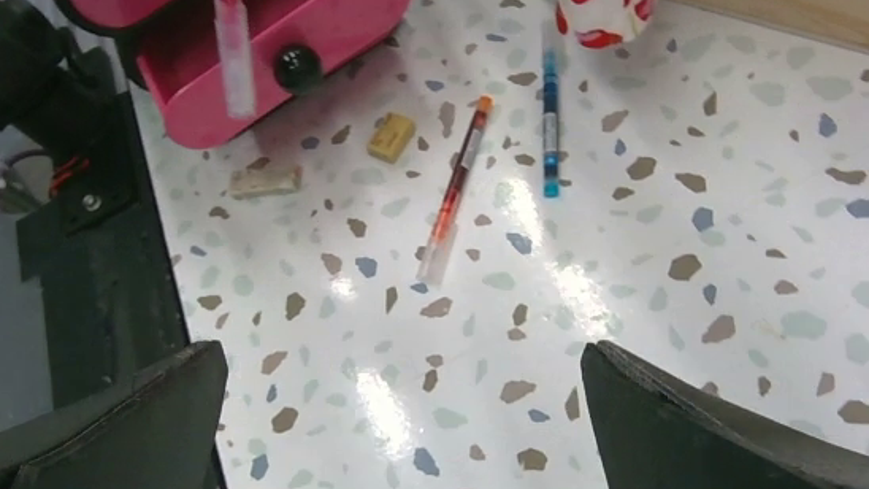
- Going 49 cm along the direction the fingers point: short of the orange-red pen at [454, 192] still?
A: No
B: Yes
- A
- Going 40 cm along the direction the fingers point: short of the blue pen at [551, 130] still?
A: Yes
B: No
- B
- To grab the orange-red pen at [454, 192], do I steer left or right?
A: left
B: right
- B
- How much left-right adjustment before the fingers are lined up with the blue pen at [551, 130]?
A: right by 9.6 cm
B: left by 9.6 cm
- A
